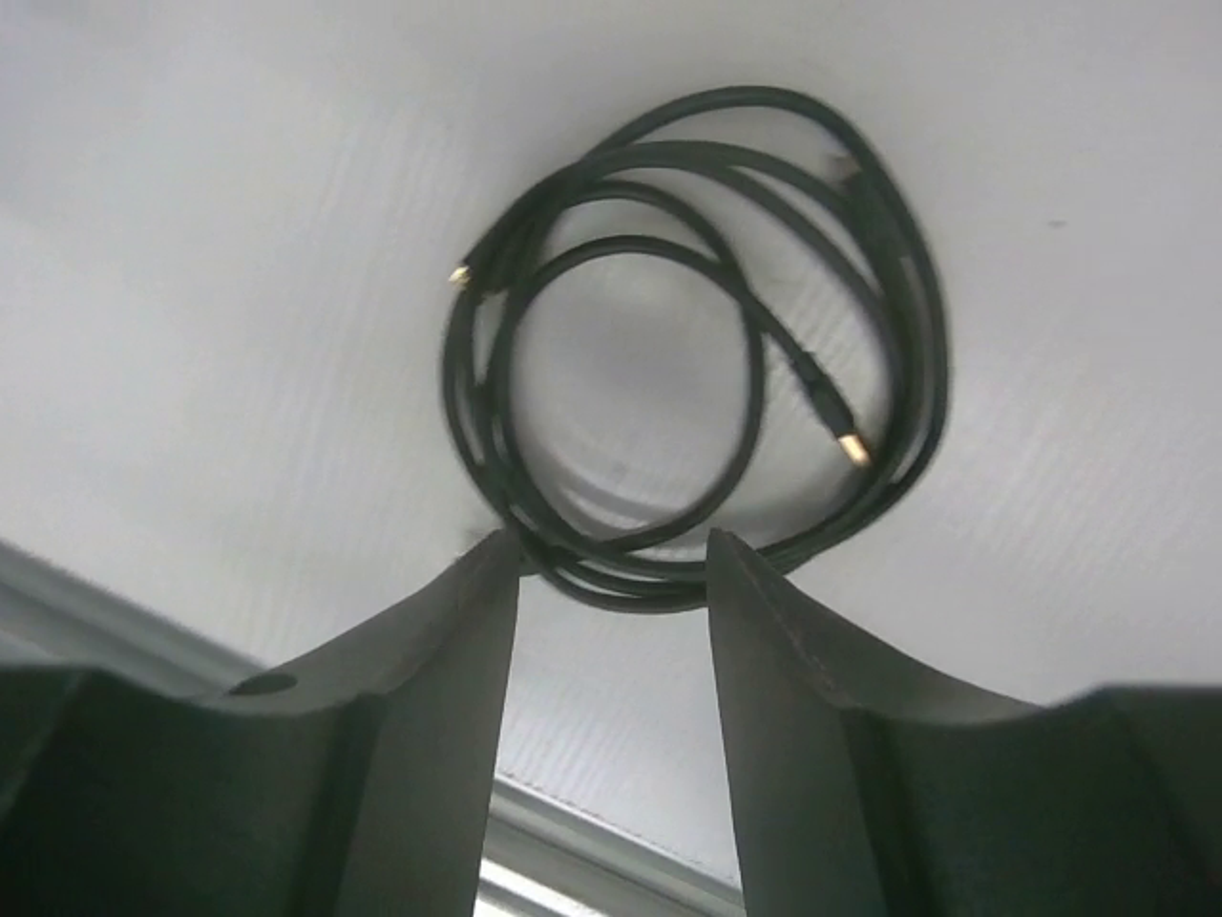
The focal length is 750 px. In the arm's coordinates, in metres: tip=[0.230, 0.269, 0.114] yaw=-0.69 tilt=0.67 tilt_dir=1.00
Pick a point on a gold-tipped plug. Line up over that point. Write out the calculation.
Gold-tipped plug: at (850, 444)
Where the gripper would land: (638, 455)
Gap right in the picture: about 0.066 m
Gap up in the picture: about 0.006 m
Picture right, in the arm's axes = (cos(yaw), sin(yaw)) = (cos(-0.69), sin(-0.69)) = (0.771, -0.637)
Picture up, in the arm's axes = (-sin(yaw), cos(yaw)) = (0.637, 0.771)
Move = gap right * picture right + gap up * picture up = 0.066 * (0.771, -0.637) + 0.006 * (0.637, 0.771) = (0.055, -0.037) m
Goal = tip + move = (0.230, 0.269) + (0.055, -0.037) = (0.285, 0.232) m
Distance to move = sqrt(0.055^2 + (-0.037)^2) = 0.066 m
Lined up before the move (within 0.02 m)? 0.066 >= 0.02, so no
